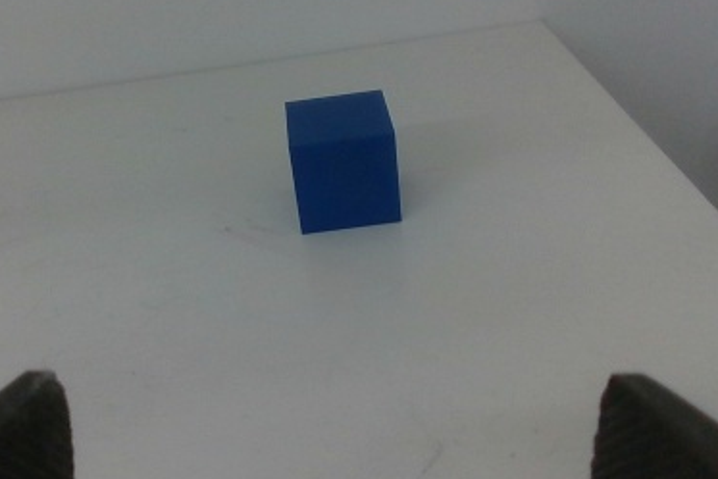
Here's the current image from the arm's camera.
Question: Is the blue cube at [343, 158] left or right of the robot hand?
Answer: right

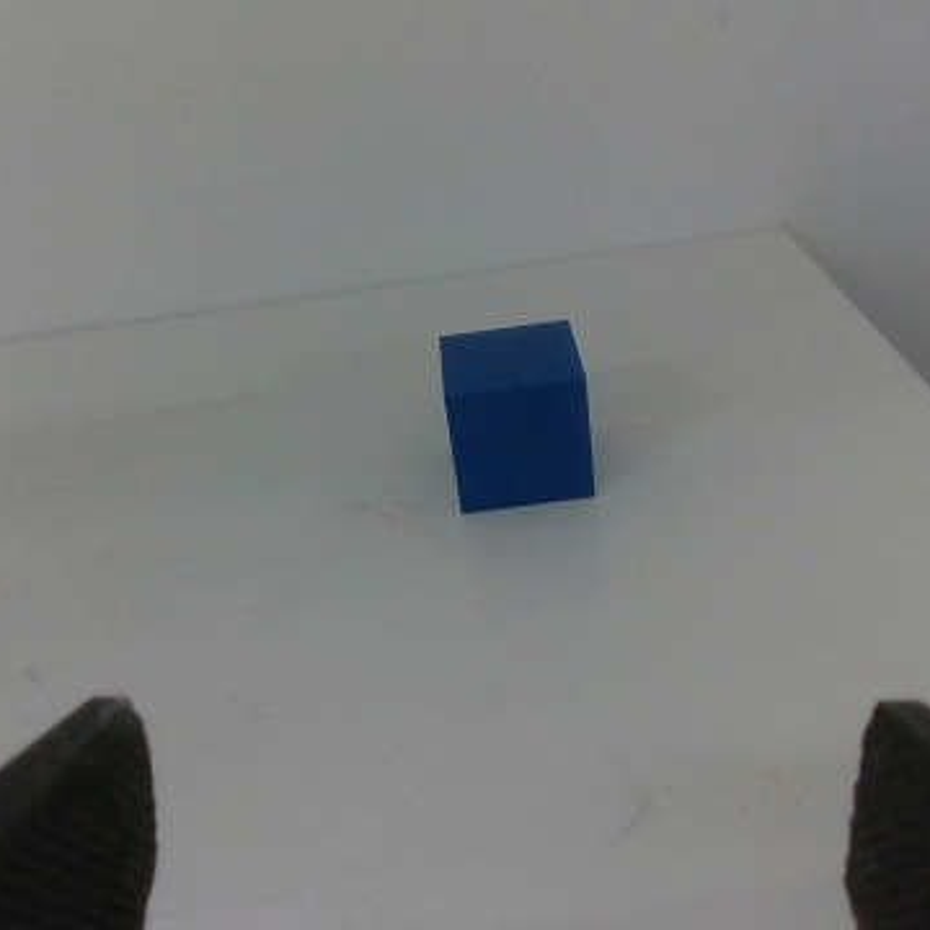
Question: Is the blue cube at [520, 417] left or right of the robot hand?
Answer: right

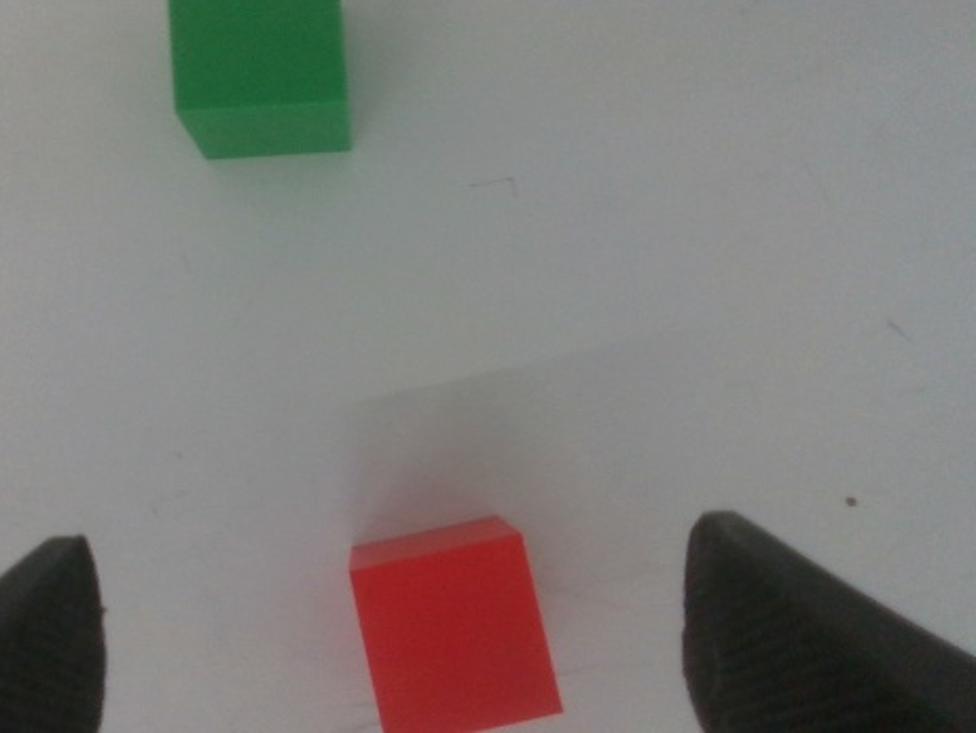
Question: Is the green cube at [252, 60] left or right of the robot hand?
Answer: left

